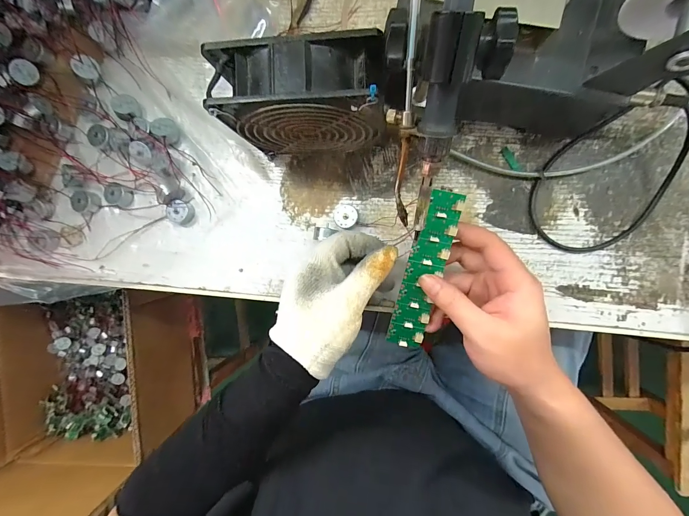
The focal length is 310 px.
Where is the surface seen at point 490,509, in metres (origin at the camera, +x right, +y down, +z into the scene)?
(0.138, 0.238, 0.294)

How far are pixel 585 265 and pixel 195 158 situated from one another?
0.404 meters

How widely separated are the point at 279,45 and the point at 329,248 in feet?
0.460

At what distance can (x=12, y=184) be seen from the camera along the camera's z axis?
326mm

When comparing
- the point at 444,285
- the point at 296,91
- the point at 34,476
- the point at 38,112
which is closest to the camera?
the point at 296,91

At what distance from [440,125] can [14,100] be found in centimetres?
42.1

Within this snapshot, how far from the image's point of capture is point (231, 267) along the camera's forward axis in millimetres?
330

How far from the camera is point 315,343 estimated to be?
0.224 m

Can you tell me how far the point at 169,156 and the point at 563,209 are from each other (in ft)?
1.282

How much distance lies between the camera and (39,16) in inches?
12.55

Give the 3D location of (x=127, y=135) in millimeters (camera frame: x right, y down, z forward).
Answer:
(-223, -126, 319)

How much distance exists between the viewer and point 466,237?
0.248 m

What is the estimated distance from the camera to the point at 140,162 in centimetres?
32.3

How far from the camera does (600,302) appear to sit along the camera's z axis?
11.52 inches

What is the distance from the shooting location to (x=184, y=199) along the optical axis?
1.067ft

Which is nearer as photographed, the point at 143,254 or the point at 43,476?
the point at 143,254

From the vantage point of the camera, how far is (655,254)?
286 mm

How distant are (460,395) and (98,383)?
0.686 m

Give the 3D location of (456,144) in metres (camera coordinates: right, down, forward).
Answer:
(0.109, -0.111, 0.302)

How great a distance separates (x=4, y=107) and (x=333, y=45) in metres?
0.358

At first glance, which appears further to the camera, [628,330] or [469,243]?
[628,330]

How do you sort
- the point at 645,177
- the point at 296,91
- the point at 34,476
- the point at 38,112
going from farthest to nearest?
1. the point at 34,476
2. the point at 38,112
3. the point at 645,177
4. the point at 296,91

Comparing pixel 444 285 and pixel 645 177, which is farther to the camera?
pixel 645 177
